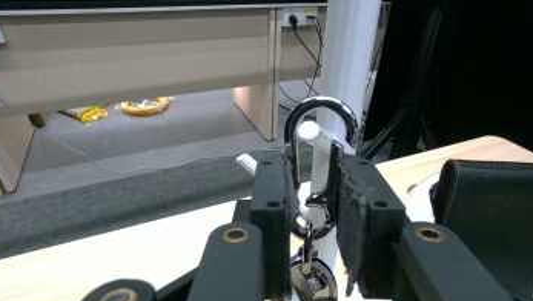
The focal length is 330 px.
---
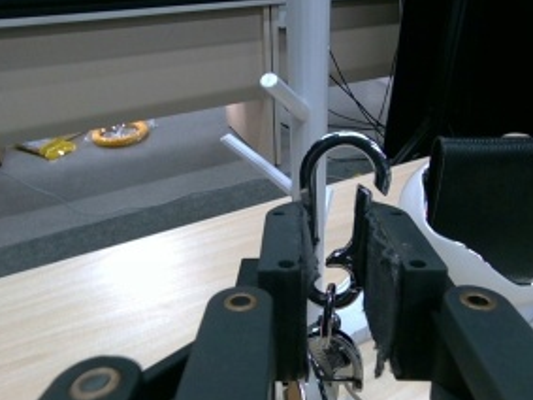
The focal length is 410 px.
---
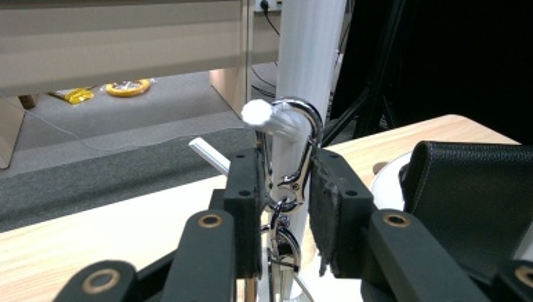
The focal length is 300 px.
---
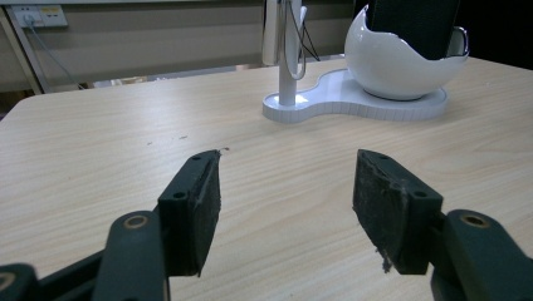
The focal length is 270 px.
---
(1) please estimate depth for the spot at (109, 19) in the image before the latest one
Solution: roughly 1.244 meters
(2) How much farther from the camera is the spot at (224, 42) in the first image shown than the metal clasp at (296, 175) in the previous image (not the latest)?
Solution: 1.476 meters
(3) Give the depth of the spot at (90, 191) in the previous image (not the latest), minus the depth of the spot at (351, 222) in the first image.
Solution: 1.141 meters
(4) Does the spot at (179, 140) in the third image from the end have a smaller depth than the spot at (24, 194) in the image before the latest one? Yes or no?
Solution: no
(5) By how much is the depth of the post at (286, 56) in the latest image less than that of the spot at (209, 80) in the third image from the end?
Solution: 1.374 meters
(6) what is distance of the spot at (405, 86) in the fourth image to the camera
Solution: roughly 0.301 meters
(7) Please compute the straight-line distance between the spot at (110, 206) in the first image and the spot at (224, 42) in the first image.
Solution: roughly 0.869 meters
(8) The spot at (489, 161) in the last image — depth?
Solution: roughly 0.249 meters
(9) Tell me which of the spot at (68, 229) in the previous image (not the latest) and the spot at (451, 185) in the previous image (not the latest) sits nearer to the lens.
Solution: the spot at (451, 185) in the previous image (not the latest)
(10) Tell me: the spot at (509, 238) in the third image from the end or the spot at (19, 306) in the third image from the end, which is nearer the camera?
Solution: the spot at (509, 238) in the third image from the end
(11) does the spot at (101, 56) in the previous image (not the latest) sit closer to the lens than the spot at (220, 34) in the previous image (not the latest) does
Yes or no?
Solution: yes
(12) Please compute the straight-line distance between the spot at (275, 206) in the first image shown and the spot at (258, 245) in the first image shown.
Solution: roughly 0.014 meters
